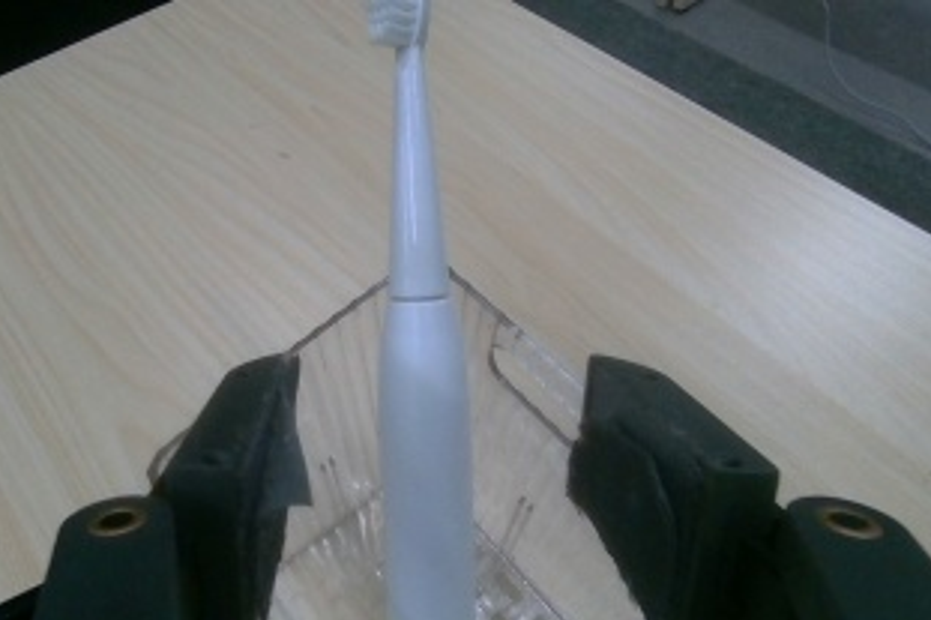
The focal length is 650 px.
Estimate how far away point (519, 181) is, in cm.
34.7
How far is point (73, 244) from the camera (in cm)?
33.5
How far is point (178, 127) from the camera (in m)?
0.381
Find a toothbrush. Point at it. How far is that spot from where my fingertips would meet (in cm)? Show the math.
Where the fingertips would meet: at (430, 409), depth ≈ 11.2 cm
Toothbrush: at (417, 372), depth ≈ 15.7 cm
Ahead = object depth - fingertip depth = 15.7 - 11.2 = 4.5 cm
Right of the fingertips ≈ 0.1 cm
Down from the fingertips ≈ -0.5 cm
Distance = √(ahead² + right² + down²) = √(4.5² + 0.1² + (-0.5)²) = 4.5 cm
